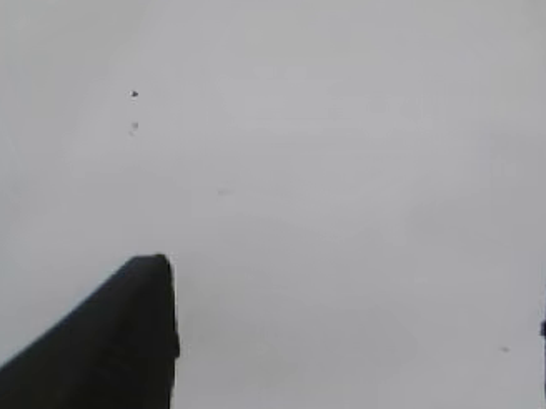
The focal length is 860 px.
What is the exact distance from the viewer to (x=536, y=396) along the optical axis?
11.88 inches

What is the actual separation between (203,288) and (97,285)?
4.1 centimetres

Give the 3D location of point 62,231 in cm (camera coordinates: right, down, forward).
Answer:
(-8.4, 1.0, 35.9)

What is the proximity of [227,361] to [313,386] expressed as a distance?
0.109 ft

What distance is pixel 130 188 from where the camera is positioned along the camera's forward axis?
365 millimetres

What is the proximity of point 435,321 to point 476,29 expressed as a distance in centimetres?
14.5

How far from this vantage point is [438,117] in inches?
14.35

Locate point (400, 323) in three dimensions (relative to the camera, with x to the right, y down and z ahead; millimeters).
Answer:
(47, 44, 321)

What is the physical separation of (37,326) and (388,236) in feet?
0.448

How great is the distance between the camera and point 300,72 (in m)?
0.386

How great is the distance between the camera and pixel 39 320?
1.119 feet

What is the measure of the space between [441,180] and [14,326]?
174mm

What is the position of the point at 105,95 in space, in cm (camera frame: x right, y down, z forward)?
(-7.4, -4.9, 39.2)

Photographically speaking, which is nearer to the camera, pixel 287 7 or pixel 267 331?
pixel 267 331

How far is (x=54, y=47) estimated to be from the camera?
411 millimetres

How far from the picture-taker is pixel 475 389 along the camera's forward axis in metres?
0.306

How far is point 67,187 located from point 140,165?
0.101ft

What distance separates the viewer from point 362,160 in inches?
14.12

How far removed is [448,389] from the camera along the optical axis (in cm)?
30.7

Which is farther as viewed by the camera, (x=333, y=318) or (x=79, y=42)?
(x=79, y=42)

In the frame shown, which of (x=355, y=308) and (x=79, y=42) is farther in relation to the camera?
(x=79, y=42)
